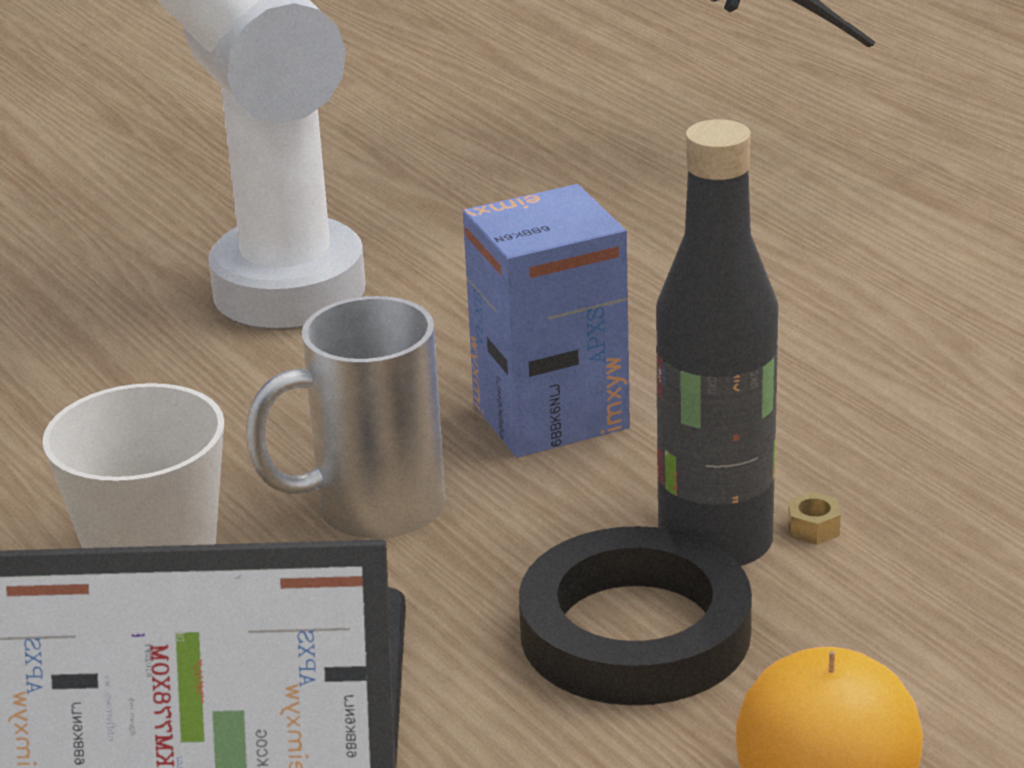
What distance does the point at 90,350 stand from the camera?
54.60 inches

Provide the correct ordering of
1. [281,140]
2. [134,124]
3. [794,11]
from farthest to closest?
[794,11] → [134,124] → [281,140]

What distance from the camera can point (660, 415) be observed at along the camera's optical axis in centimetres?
114.5

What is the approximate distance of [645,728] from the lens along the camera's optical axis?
106.4 cm

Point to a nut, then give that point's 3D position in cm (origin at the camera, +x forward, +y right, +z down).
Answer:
[814, 518], at (118.0, 15.6, 6.9)

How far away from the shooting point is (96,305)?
143.5cm

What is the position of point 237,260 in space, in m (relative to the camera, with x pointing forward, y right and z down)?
(1.404, -0.169, -0.076)

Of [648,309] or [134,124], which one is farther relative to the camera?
[134,124]

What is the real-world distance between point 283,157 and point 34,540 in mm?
286

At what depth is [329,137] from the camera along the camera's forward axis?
1.64 metres

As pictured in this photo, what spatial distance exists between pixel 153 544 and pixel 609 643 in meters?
0.24

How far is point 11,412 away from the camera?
1.33 m

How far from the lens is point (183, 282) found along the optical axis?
1.46 m

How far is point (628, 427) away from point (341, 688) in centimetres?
45.1

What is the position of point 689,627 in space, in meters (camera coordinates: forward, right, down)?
(1.089, 0.085, 0.116)

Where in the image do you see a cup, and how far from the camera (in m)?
(135, 447), 1.198 m

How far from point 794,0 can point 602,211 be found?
33.9 cm

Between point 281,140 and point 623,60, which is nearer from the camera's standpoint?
point 281,140

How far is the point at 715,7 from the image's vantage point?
1814 mm
